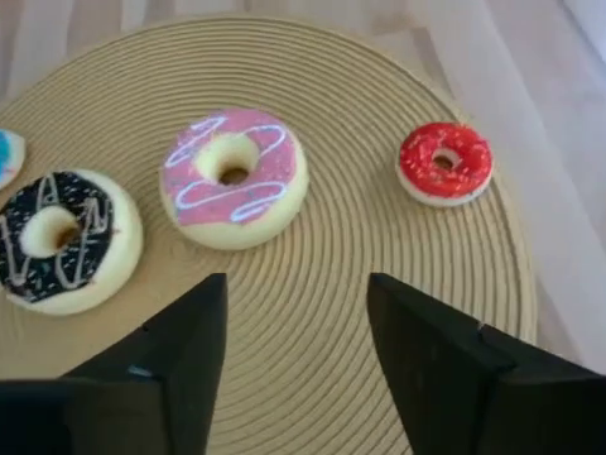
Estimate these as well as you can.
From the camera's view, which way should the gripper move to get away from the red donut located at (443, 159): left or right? Left
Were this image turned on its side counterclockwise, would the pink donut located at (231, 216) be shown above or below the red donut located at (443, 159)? Below
